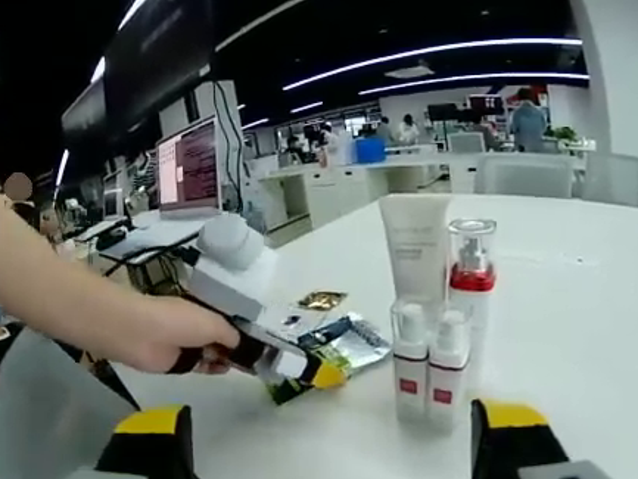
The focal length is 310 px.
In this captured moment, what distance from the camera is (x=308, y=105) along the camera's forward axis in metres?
5.26

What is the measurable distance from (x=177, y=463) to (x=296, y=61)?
16.741 ft

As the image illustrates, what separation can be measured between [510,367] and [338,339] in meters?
0.21

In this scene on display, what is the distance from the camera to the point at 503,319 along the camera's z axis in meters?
0.34

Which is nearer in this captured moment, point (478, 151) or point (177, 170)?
point (177, 170)

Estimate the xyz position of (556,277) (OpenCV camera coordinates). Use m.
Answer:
(0.389, 0.054, 0.398)

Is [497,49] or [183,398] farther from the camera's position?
[497,49]

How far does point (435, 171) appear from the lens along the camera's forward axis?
415.5 cm

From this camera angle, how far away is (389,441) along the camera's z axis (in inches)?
8.61

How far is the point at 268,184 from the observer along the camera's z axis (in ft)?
12.39

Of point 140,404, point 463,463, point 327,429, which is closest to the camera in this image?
point 463,463

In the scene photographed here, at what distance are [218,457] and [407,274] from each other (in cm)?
24.4

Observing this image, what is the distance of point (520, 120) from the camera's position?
289.7 cm

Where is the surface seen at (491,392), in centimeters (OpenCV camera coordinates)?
(16.6, 14.5, 23.8)

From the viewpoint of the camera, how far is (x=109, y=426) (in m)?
0.28

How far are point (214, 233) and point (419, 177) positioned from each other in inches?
147.48

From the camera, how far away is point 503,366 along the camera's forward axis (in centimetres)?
26.6

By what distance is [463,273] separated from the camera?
221 mm

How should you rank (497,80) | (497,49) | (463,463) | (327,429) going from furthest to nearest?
(497,80)
(497,49)
(327,429)
(463,463)

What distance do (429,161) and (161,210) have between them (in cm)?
221.9

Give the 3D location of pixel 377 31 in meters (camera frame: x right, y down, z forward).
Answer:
(0.754, -2.842, 3.465)

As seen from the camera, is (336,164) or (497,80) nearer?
(336,164)

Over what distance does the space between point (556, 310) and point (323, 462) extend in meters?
0.35
